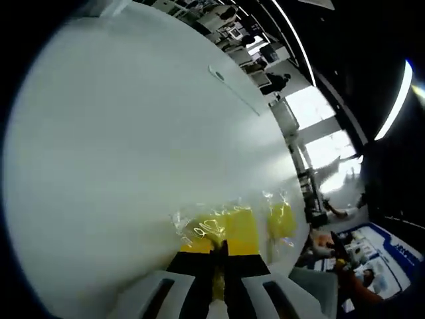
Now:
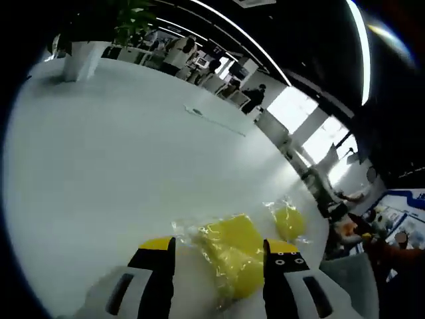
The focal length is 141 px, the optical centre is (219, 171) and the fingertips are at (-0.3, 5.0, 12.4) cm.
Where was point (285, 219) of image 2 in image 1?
[279, 217]
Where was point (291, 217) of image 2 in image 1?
[285, 216]
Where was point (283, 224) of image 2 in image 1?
[275, 221]
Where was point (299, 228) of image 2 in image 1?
[288, 229]
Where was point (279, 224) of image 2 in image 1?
[272, 220]
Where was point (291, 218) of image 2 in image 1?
[285, 216]
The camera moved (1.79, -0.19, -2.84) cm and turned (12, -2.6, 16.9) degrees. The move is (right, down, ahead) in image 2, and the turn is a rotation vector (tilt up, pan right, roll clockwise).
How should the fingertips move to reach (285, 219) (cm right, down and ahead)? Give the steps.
Match in image 1: (279, 217)
Lens distortion: too large to triangulate
Depth ≈ 25.7 cm
Right of the camera ≈ 13.7 cm
Down from the camera ≈ 9.9 cm
Offset = (right, down, depth) - fingertips = (13.7, 9.9, 25.7) - (-0.3, 5.0, 12.4) = (14.0, 4.9, 13.3) cm
Between the fingers? no
